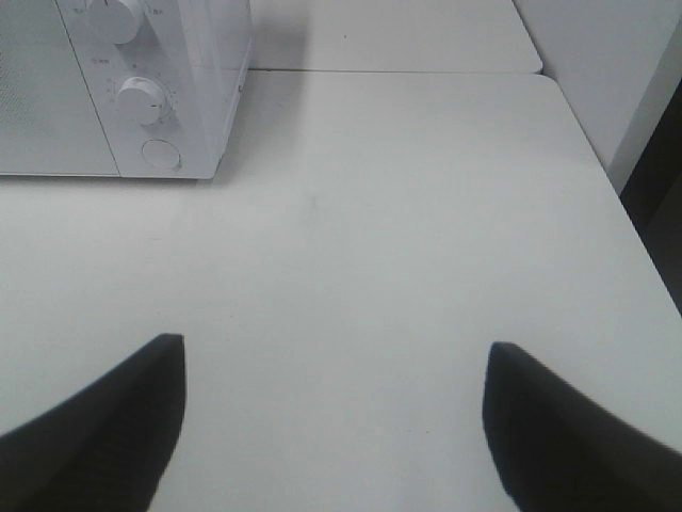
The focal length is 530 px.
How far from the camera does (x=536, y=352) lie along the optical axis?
0.398 m

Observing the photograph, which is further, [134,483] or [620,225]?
[620,225]

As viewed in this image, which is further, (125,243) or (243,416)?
(125,243)

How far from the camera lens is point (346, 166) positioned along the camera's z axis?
1.808 ft

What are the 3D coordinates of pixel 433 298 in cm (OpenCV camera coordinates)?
(7.4, 5.0, 43.1)

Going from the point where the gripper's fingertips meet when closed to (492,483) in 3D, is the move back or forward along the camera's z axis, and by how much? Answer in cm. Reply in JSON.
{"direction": "forward", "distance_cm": 21.0}

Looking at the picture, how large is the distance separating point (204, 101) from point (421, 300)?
10.12 inches

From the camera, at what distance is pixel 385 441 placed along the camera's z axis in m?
0.349

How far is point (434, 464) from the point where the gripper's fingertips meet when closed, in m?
0.253

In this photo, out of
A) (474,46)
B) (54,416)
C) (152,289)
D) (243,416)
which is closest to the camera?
(54,416)

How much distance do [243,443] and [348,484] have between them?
0.074m

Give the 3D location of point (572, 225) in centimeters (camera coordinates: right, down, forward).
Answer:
(21.2, -1.0, 49.2)

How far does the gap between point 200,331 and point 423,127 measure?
336 mm

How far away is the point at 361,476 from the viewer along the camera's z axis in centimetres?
33.4

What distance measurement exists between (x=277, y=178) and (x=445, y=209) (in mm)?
170

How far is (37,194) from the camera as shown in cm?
52.1

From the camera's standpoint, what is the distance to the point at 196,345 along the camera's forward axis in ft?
1.323

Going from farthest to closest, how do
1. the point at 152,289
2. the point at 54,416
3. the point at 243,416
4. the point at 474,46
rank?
1. the point at 474,46
2. the point at 152,289
3. the point at 243,416
4. the point at 54,416

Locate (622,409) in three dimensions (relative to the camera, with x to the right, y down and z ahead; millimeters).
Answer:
(192, 118, 367)

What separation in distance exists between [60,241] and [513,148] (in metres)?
0.453

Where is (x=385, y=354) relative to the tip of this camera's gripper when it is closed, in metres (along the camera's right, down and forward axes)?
(0.032, 0.056, 0.274)

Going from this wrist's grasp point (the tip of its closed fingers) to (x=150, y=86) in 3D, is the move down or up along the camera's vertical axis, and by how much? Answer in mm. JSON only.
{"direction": "up", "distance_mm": 155}

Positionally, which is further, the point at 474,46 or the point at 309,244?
the point at 474,46

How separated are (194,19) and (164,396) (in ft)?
1.341

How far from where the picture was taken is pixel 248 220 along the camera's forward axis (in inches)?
19.54

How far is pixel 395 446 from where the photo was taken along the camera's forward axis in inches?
13.65

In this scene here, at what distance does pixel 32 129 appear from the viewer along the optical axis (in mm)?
485
